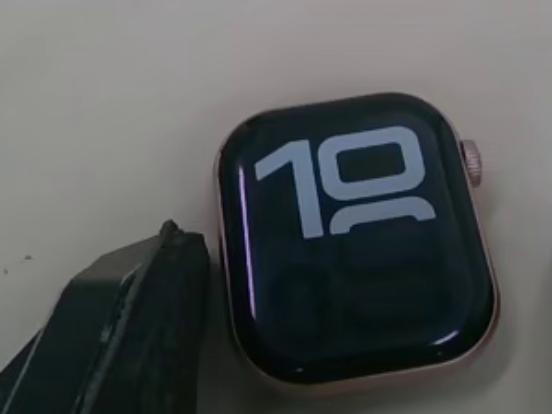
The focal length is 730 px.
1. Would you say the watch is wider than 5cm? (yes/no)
no
